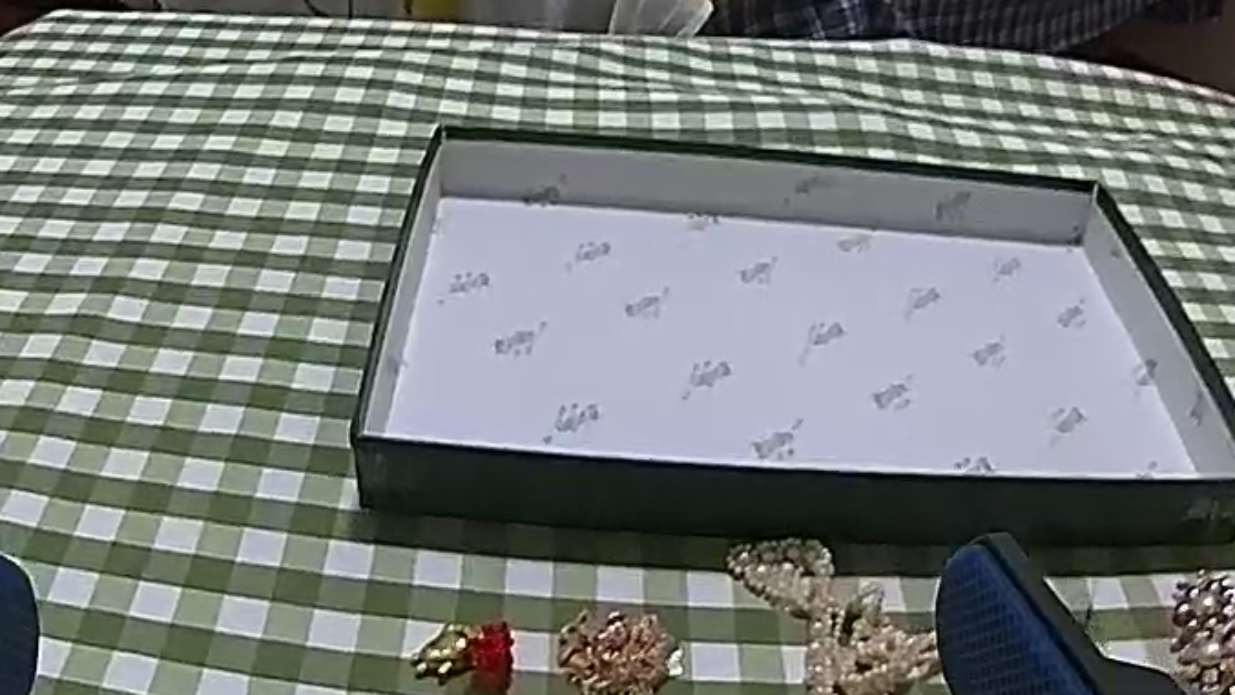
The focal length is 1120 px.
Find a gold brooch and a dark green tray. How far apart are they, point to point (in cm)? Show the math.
Gold brooch: pixel (617, 655), depth: about 31.1 cm
Dark green tray: pixel (805, 482), depth: about 33.8 cm
Difference across the image: about 7.7 cm
Depth difference = 33.8 - 31.1 = 2.7 cm
Total distance = sqrt(difference across the image^2 + depth difference^2) = sqrt(7.7^2 + 2.7^2) = 8.2 cm
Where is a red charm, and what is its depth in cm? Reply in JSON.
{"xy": [482, 655], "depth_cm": 30.4}
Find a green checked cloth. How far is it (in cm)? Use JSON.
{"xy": [39, 342], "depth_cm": 43.2}
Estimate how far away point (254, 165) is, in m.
0.557
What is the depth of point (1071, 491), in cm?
33.4
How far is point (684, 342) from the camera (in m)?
0.446
